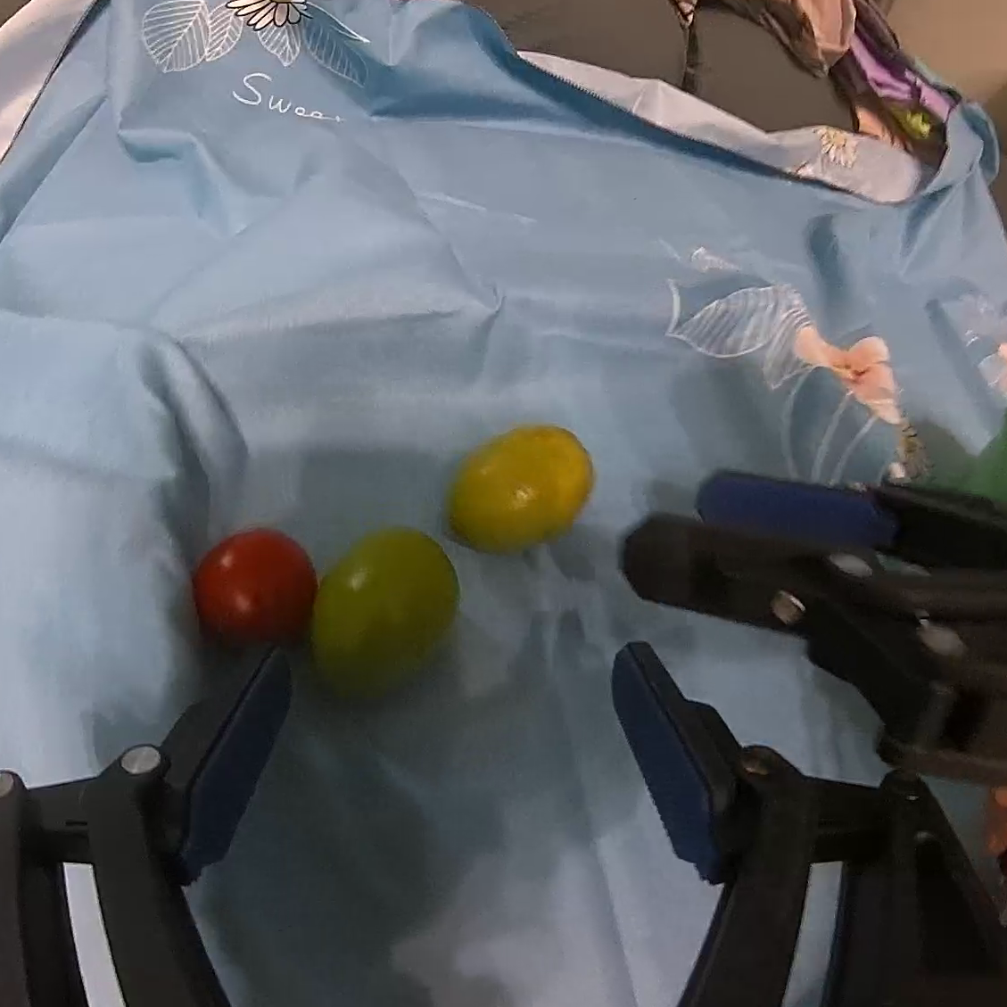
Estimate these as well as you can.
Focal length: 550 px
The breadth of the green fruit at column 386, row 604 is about four centimetres.
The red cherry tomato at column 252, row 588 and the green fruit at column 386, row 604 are three centimetres apart.
